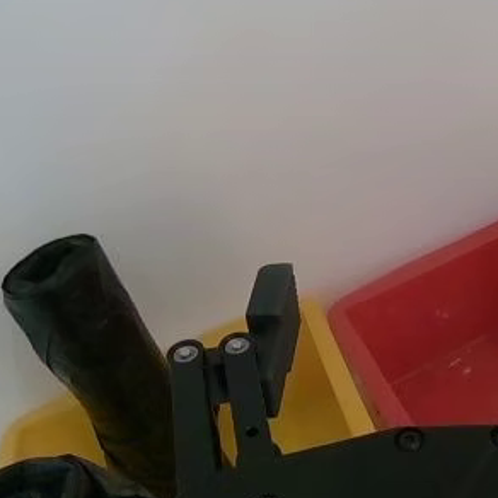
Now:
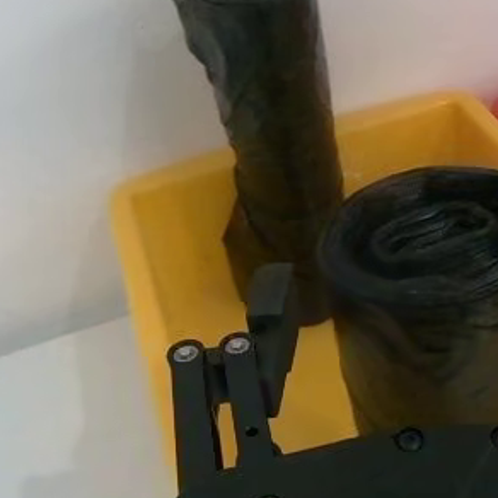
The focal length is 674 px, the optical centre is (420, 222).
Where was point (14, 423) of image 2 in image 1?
out of view
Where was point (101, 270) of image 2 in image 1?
hidden
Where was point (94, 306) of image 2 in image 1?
out of view
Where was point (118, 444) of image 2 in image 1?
out of view
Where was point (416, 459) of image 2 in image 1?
on the gripper
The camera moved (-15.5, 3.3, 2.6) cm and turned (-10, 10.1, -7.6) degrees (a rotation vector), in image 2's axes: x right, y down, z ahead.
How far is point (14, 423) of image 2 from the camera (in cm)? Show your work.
Same point in image 1: out of view, so can't triangulate
Depth ≈ 28.1 cm
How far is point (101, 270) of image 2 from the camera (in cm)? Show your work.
Same point in image 1: hidden, so can't triangulate
Depth ≈ 32.3 cm
